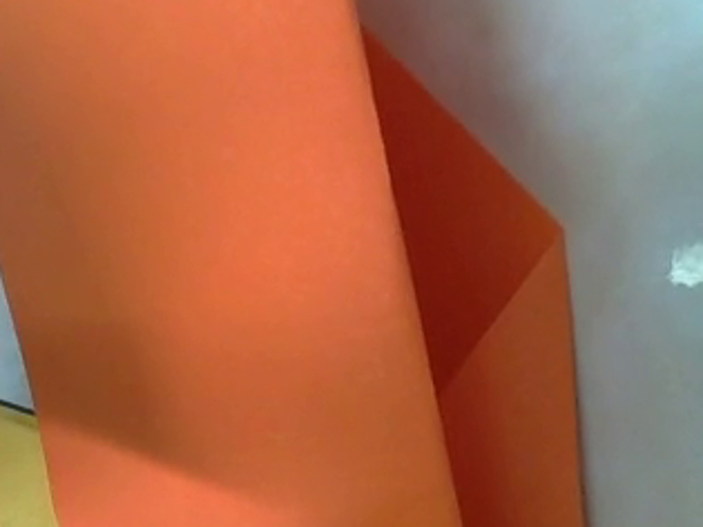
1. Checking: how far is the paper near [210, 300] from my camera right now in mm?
103 mm
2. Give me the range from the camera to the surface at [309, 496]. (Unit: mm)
98 mm
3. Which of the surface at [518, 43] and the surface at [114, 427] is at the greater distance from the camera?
the surface at [114, 427]
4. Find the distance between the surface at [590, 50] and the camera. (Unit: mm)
93 mm
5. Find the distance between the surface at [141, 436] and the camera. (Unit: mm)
117 mm
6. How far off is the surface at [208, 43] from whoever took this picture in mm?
98 mm
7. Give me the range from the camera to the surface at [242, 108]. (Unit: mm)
96 mm
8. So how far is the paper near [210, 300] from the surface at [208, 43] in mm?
29 mm
